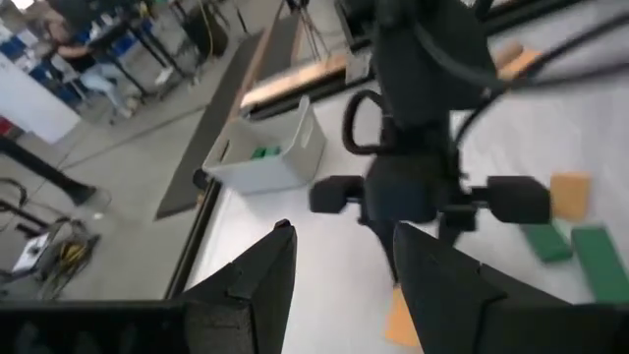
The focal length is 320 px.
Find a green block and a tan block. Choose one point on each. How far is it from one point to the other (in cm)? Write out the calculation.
Green block: at (548, 245), depth ≈ 29.1 cm
Tan block: at (571, 183), depth ≈ 31.3 cm
Gap in the image plane ≈ 6.9 cm
Depth gap = 31.3 - 29.1 = 2.2 cm
Distance = √(gap in the image plane² + depth gap²) = √(6.9² + 2.2²) = 7.2 cm
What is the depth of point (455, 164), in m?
0.215
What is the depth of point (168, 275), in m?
1.894
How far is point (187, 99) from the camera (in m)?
3.742
